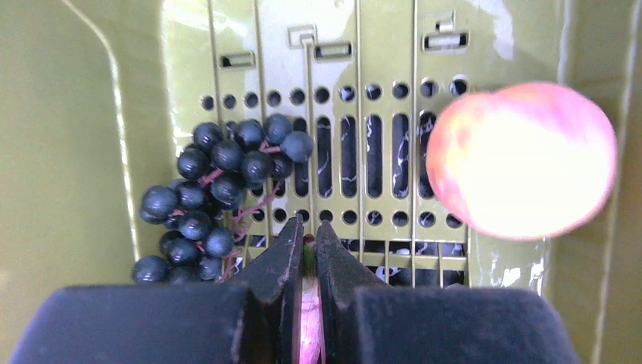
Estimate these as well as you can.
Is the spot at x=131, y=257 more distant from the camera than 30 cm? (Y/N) N
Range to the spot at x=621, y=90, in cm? Close to 13.3 cm.
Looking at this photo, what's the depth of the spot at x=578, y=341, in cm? The spot at x=578, y=341 sits about 16.1 cm away.
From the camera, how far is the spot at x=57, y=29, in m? It's 0.159 m away.
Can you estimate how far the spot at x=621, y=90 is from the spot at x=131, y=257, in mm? Roughly 264 mm in a straight line.
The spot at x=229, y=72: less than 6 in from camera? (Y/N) N
